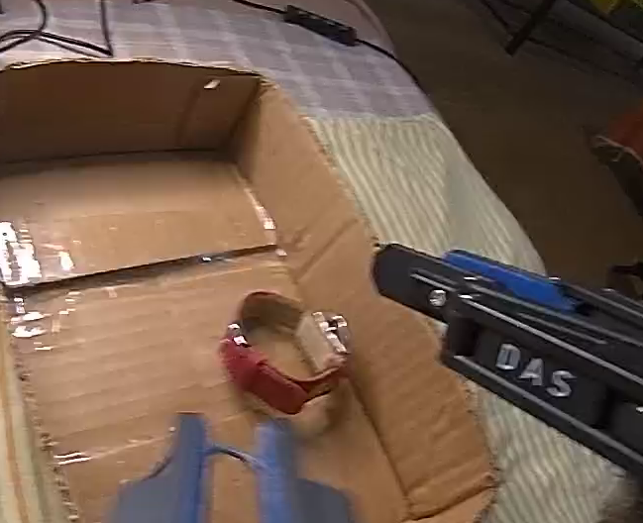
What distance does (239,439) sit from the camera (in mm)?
265

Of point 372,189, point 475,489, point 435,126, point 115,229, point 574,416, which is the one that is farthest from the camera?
point 435,126

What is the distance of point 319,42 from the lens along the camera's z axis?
0.53 metres

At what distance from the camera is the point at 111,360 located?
25.7cm

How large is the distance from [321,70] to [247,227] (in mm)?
213

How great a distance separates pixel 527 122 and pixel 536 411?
1.53 m

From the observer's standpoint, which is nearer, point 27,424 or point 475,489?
point 27,424

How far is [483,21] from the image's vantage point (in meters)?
1.86

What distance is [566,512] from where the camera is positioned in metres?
0.34

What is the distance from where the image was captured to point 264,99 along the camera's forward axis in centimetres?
34.2

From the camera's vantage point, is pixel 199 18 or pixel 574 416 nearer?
pixel 574 416

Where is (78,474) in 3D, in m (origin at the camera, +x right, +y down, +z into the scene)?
(-0.095, 0.085, 0.219)

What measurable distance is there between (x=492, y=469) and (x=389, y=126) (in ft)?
1.00

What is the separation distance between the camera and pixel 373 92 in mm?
512

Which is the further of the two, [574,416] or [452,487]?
[452,487]

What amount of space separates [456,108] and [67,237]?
4.005 feet

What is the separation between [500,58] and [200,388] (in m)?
1.70

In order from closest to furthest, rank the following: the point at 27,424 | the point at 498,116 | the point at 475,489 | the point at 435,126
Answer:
1. the point at 27,424
2. the point at 475,489
3. the point at 435,126
4. the point at 498,116

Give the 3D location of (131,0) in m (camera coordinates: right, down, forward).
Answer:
(-0.146, -0.211, 0.442)

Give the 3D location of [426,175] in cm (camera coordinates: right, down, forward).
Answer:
(8.1, -6.5, 45.9)

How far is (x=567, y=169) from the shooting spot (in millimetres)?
1469

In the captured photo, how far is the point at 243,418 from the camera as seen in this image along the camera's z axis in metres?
0.27

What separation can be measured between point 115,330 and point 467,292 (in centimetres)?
17.5
